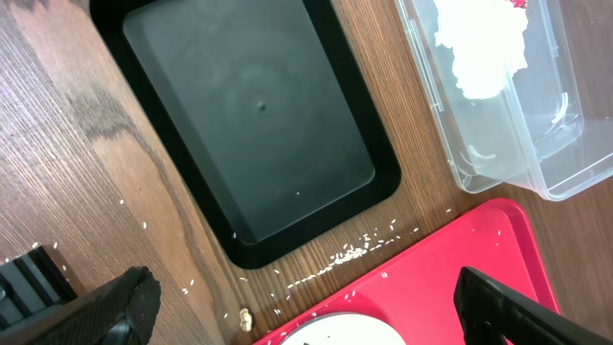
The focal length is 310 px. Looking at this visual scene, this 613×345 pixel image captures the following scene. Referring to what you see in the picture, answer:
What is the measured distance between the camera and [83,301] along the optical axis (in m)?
0.069

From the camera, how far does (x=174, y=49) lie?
288 mm

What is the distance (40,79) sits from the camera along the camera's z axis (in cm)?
27.0

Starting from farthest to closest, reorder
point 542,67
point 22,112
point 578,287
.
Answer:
point 578,287
point 542,67
point 22,112

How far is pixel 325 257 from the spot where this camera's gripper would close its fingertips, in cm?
26.1

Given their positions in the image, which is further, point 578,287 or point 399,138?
point 578,287

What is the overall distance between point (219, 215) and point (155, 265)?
0.081 meters

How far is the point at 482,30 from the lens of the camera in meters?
0.262

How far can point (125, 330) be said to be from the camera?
83 millimetres

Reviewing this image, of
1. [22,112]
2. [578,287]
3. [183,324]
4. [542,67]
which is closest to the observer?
[22,112]

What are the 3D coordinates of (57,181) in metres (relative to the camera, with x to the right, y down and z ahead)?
(-0.229, 0.008, 0.283)

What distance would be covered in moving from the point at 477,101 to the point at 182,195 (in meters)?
0.314

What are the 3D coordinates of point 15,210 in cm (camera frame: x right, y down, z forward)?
(-26.3, 3.4, 27.8)

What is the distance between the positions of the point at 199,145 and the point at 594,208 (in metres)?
0.523

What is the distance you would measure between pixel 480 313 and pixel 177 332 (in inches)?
12.96

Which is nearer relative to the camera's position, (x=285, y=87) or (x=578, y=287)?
(x=285, y=87)

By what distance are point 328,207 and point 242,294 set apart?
0.131m

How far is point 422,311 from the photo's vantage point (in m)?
0.384

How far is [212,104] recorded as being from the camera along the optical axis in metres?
0.301

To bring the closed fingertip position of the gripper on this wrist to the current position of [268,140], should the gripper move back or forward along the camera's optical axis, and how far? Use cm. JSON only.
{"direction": "forward", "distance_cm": 22.1}

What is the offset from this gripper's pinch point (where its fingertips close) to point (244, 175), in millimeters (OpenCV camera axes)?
(-62, -31, 220)

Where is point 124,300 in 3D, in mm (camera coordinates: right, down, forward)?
(-47, 33, 79)

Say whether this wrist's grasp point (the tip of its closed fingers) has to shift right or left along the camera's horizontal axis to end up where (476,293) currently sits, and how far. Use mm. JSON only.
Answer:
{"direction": "right", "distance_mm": 47}

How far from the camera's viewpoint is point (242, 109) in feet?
1.009

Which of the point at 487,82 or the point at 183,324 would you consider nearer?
the point at 487,82

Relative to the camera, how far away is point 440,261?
1.246 feet

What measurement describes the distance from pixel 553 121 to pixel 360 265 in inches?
11.87
